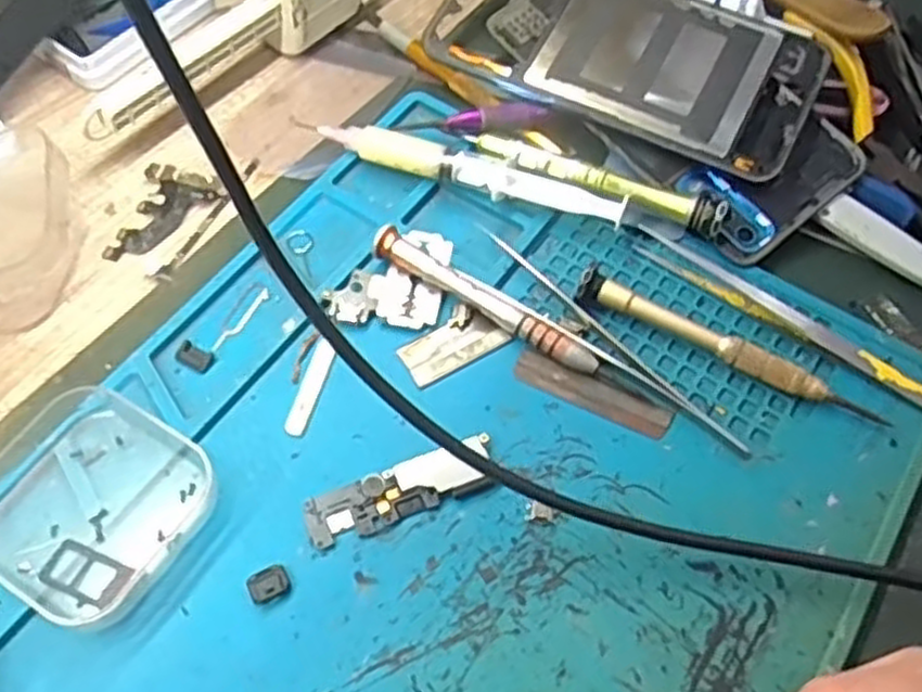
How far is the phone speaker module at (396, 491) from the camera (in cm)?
27.0
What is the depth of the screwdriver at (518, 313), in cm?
30.1
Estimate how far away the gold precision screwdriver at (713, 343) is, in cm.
29.5
